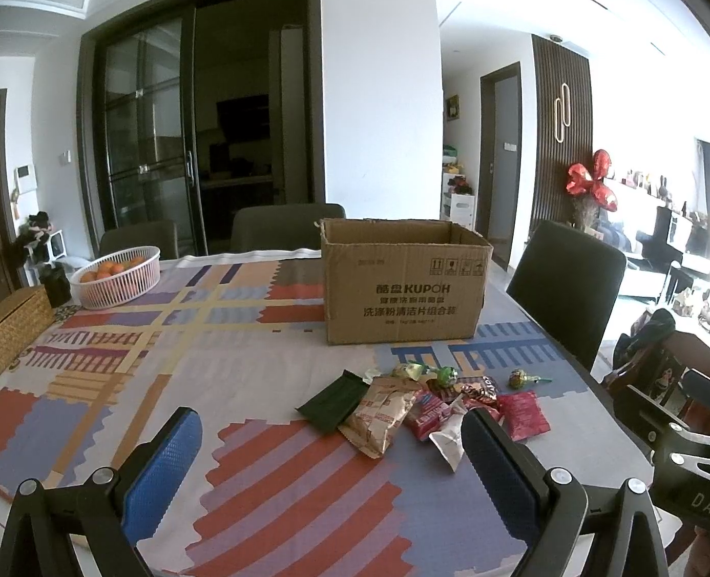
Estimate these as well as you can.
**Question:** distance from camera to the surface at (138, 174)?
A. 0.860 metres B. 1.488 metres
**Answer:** B

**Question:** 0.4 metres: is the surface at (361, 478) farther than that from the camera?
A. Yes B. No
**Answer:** B

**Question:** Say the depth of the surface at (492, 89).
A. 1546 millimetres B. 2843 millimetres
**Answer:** B

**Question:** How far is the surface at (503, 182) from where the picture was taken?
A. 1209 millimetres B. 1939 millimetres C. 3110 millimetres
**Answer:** C

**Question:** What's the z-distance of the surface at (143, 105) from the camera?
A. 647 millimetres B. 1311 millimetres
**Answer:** B

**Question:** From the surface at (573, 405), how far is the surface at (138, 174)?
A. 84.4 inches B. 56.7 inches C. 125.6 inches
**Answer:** A

